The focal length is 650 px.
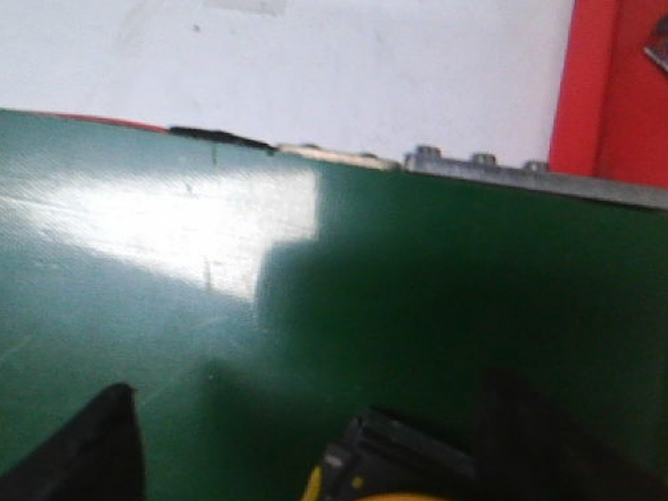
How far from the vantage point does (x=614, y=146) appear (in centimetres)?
23.6

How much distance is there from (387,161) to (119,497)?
0.344ft

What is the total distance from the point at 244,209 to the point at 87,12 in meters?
0.13

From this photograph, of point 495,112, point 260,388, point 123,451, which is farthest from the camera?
point 495,112

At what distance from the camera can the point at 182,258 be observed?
0.542 ft

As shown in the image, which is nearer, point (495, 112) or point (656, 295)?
point (656, 295)

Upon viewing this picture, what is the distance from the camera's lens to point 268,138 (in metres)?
0.24

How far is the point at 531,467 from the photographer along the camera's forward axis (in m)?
0.09

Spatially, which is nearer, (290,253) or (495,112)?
(290,253)

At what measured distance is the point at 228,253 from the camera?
0.17 metres

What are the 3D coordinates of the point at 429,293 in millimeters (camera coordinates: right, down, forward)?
(24, 11, 164)

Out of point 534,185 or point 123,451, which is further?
point 534,185

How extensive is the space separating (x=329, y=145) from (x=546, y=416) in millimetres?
160

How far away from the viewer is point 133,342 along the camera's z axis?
16.3 cm

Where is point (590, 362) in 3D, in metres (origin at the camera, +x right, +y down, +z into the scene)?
(0.062, 0.027, 0.163)

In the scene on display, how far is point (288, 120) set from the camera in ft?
0.79

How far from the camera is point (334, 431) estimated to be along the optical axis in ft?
0.53

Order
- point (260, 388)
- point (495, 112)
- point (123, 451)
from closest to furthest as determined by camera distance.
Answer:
point (123, 451), point (260, 388), point (495, 112)

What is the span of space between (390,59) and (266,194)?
0.10 metres

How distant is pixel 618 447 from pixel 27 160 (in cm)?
16.3

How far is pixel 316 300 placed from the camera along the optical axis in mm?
164

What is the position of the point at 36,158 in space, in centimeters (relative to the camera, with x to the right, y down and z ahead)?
(-7.7, -2.4, 16.7)

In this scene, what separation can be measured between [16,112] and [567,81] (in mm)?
162
